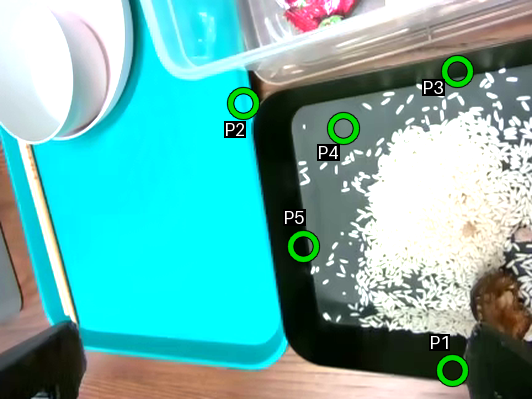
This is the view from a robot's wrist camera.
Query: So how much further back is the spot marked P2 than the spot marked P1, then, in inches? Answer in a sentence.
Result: The camera's distance to the spot marked P2 is greater than its distance to the spot marked P1 by 1.8 in.
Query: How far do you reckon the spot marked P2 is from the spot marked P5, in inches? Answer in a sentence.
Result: The estimated distance from the spot marked P5 to the spot marked P2 is 4.6 in.
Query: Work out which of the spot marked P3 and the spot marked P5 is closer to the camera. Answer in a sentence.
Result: Measured from the camera, the closer of the spot marked P3 and the spot marked P5 is the spot marked P3.
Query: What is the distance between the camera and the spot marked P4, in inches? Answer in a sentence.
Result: The z-distance from the camera to the spot marked P4 is 10.7 in.
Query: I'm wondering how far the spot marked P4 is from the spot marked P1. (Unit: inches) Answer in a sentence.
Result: From the spot marked P1 to the spot marked P4 it is 6.7 in.
